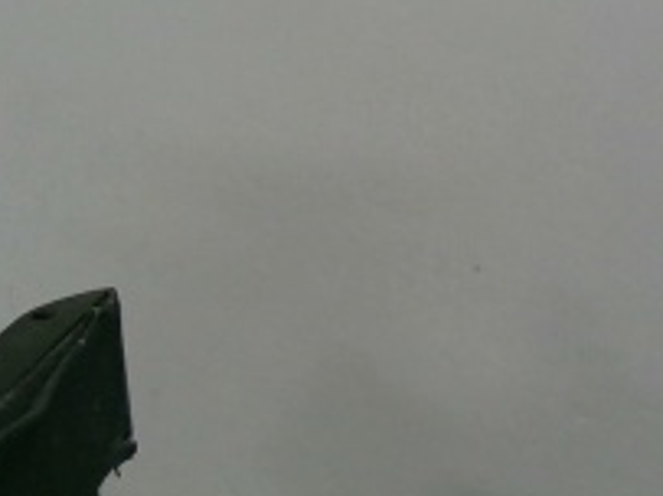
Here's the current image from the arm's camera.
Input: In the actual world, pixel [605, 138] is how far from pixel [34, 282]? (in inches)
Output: Roughly 6.0 in.
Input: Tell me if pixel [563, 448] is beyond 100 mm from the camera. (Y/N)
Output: Y
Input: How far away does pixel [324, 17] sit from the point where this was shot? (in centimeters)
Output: I'd say 22.0 cm.
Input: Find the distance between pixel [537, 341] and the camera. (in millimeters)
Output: It's roughly 159 mm from the lens.
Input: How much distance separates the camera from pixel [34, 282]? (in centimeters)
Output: Its depth is about 16.4 cm.
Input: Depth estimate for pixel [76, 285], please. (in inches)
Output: The depth is 6.5 in.
